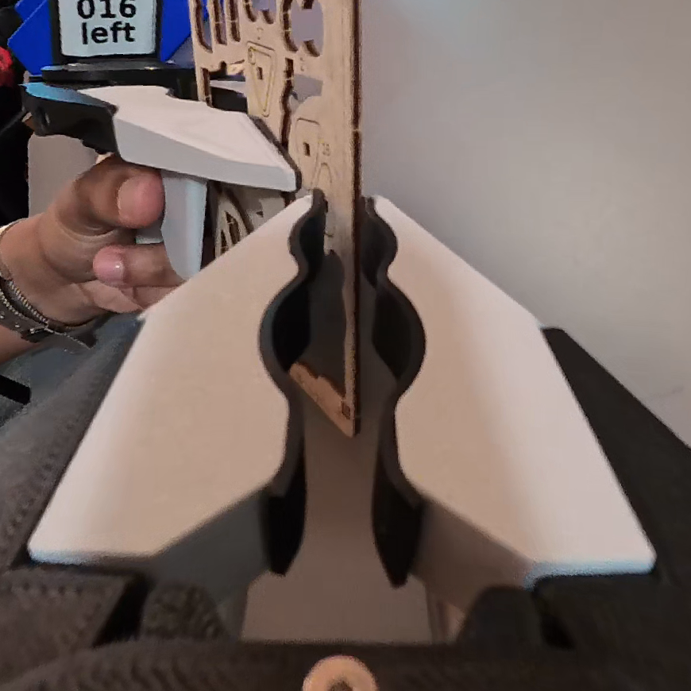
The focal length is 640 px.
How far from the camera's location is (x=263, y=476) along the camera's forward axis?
0.244 ft

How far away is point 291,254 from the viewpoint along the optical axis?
0.109 metres

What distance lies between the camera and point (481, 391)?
0.277 feet

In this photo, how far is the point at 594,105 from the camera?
207 millimetres

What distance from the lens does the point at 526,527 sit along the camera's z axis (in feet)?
0.231

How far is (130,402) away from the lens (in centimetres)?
8.3
